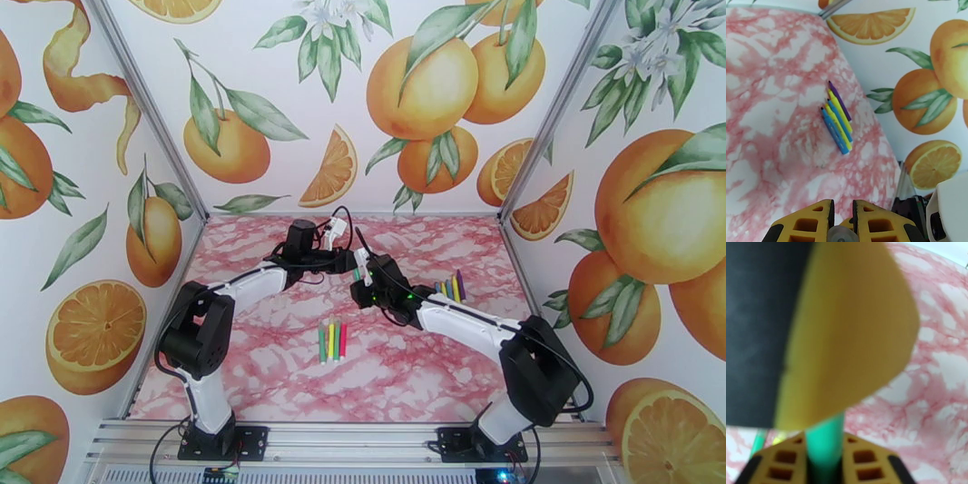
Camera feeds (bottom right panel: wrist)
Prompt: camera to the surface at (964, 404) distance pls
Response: 19.3 centimeters or so.

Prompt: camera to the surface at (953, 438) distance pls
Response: 18.0 centimeters or so.

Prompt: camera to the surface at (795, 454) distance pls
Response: 6.5 centimeters or so.

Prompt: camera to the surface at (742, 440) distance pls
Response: 21.1 centimeters or so.

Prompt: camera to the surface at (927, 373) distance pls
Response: 21.5 centimeters or so.

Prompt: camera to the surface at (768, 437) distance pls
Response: 20.9 centimeters or so.

